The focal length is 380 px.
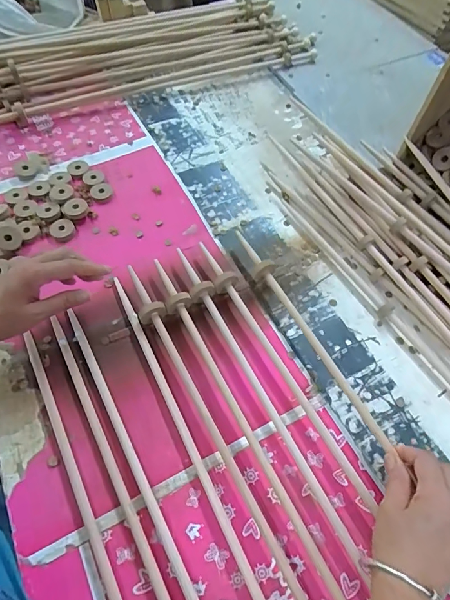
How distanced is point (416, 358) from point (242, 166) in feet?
1.35

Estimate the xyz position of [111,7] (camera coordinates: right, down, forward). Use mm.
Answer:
(-225, -580, 745)

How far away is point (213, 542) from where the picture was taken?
0.38 metres

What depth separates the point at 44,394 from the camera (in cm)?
44.2

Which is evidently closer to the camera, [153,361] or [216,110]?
[153,361]

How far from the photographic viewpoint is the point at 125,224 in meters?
0.57

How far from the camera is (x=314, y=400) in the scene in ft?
1.48

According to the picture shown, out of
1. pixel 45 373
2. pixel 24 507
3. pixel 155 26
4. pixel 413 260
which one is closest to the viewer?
pixel 24 507

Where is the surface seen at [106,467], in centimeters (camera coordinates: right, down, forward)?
(-12.8, 17.9, 40.3)

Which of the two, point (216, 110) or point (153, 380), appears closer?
point (153, 380)

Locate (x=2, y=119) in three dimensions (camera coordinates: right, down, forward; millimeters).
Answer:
(-400, -325, 674)

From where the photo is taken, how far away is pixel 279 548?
0.37 metres

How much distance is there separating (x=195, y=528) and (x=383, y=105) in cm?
80.4

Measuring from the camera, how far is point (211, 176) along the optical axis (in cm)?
63.4

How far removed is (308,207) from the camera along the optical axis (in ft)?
1.98

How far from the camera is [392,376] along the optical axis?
473 millimetres

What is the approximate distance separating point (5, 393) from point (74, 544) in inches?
7.33

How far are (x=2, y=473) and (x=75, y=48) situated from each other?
0.74 metres

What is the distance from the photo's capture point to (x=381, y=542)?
0.32 meters

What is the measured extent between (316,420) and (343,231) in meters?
0.28

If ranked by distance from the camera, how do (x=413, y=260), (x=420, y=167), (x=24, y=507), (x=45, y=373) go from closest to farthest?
(x=24, y=507)
(x=45, y=373)
(x=413, y=260)
(x=420, y=167)

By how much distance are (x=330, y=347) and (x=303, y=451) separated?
0.446 feet

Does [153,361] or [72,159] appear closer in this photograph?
[153,361]
